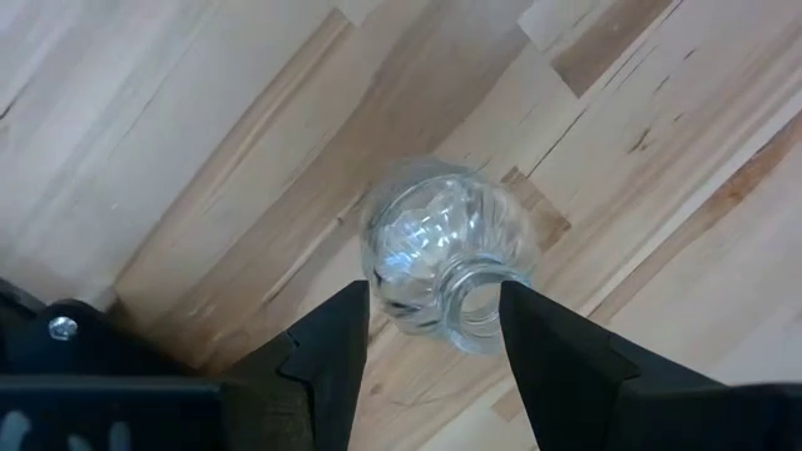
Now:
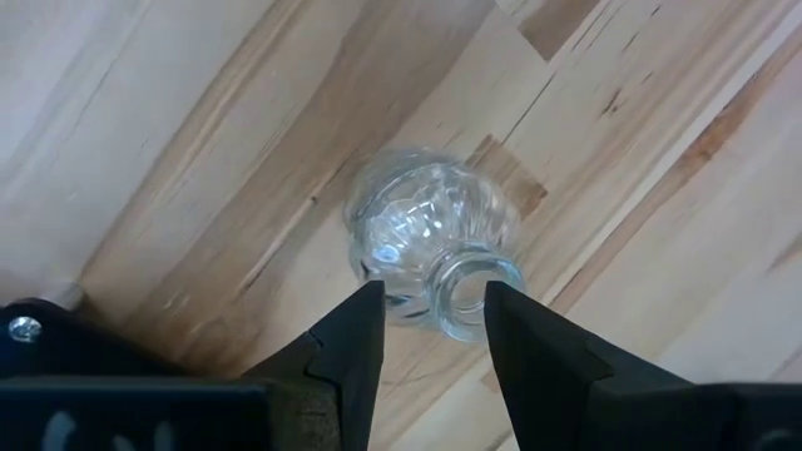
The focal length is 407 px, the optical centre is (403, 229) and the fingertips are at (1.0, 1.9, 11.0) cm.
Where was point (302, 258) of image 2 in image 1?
[325, 275]
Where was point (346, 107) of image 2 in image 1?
[377, 132]
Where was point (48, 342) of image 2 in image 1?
[82, 342]
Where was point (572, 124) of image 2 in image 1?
[599, 160]
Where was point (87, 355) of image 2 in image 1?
[115, 356]
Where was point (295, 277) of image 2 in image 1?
[316, 292]
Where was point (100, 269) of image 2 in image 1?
[135, 275]
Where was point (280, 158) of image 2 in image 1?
[310, 179]
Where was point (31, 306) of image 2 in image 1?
[70, 306]
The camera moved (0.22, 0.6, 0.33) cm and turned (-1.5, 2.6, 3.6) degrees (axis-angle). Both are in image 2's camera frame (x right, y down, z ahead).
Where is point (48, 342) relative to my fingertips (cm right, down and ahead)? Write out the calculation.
Match in image 1: (82, 342)
Lens distortion: small
Without the rotation = (82, 342) rotated by (1.5, -2.6, -3.6) degrees = (61, 356)
Parallax in y = 356 − 342 = 14 px
Pixels from centre = 356 − 229 = 127 px
Depth = (focal length × move down − pixels from centre × move ahead) ÷ parallax = (407 × 0.6 − 127 × 0.33) ÷ 14 = (244.2 − 41.91) ÷ 14 = 202.29 ÷ 14 = 14.4 cm
Right of the camera ≈ -12.8 cm
Down from the camera ≈ 4.1 cm
Offset = (right, down, depth) − fingertips = (-12.8, 4.1, 14.4) − (1.0, 1.9, 11.0) = (-13.8, 2.2, 3.4) cm
Between the fingers? no
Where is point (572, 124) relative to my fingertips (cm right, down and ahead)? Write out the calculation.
Match in image 1: (599, 160)
Lens distortion: small
Without the rotation = (599, 160) rotated by (1.5, -2.6, -3.6) degrees = (573, 139)
Parallax in y = 139 − 124 = 15 px
Pixels from centre = 139 − 229 = -90 px
Depth = (focal length × move down − pixels from centre × move ahead) ÷ parallax = (407 × 0.6 − (-90) × 0.33) ÷ 15 = (244.2 − (-29.7)) ÷ 15 = 273.9 ÷ 15 = 18.3 cm
Right of the camera = (x − centre x) × depth ÷ focal length = (572 − 403) × 18.3 ÷ 407 = 7.6 cm
Down from the camera = (y − centre y) × depth ÷ focal length = (124 − 229) × 18.3 ÷ 407 = -4.7 cm
Offset = (right, down, depth) − fingertips = (7.6, -4.7, 18.3) − (1.0, 1.9, 11.0) = (6.6, -6.6, 7.3) cm
Between the fingers? no
